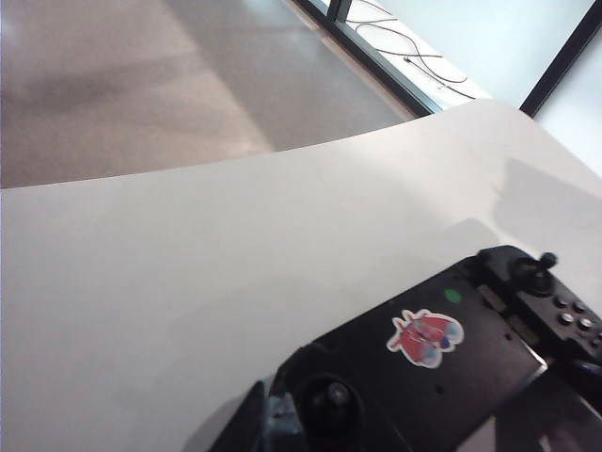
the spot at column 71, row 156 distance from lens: 121.5 cm
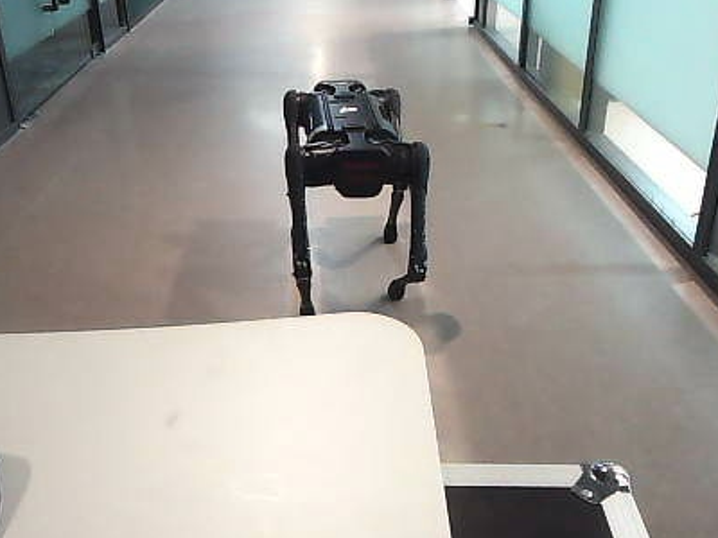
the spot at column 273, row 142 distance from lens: 324.2 cm
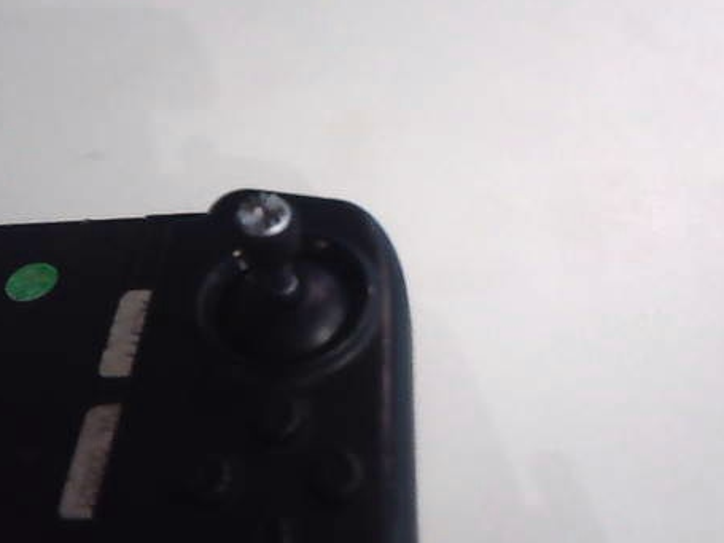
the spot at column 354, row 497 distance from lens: 9.9 cm
